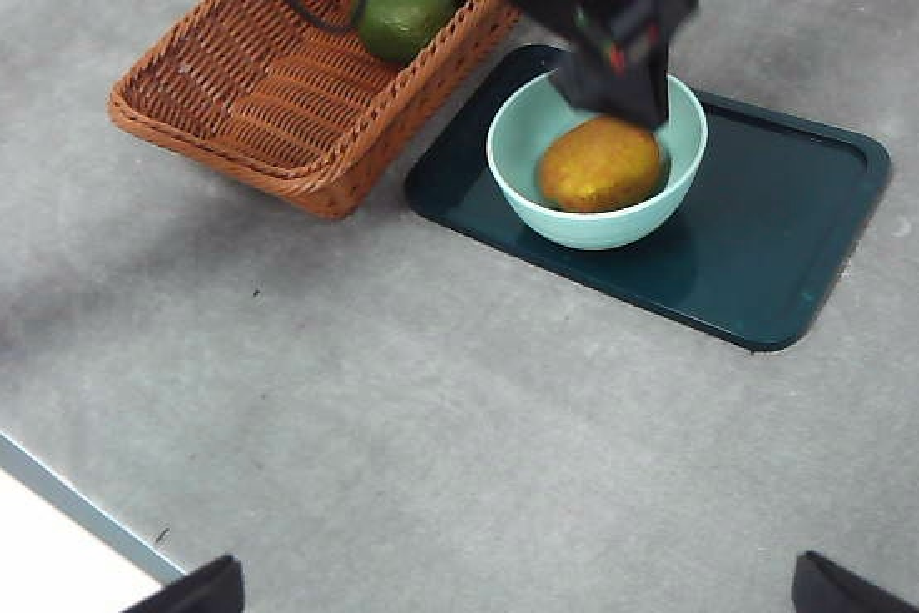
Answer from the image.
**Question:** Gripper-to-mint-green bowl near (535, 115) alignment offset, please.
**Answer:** Right by 1.0 cm / up by 6.7 cm

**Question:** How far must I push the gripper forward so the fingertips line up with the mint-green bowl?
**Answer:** 37.1 cm

